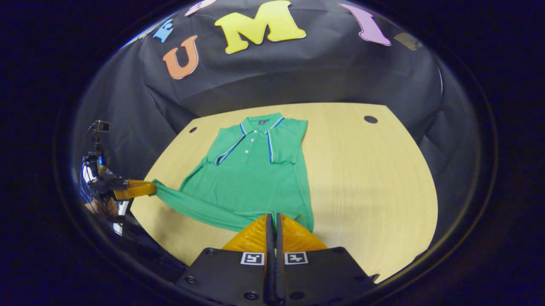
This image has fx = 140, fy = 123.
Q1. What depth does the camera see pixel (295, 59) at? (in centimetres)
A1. About 38.2 cm.

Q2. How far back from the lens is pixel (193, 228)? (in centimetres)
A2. About 25.3 cm.

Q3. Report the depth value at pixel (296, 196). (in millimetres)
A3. About 270 mm.

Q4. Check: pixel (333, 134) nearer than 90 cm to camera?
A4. Yes.

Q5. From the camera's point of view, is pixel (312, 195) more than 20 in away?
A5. No.

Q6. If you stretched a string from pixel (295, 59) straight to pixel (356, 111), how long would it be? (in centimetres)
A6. About 32.9 cm.

